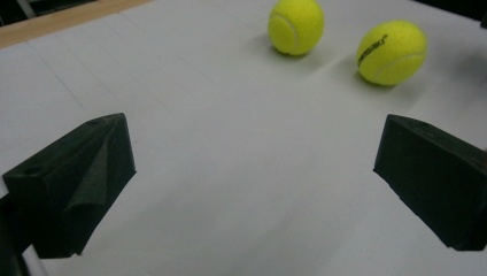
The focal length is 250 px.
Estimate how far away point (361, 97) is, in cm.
27.3
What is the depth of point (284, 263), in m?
0.165
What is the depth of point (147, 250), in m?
0.166
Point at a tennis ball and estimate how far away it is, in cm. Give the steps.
Position in the image: (391, 52)
Edges: (391, 21), (391, 84)
Size in the image = 84 − 21 = 63 px
Physical size ≈ 6.3 cm
Distance from the camera = focal length × physical size / size in the image = 250 × 6.3 / 63 = 25.0 cm
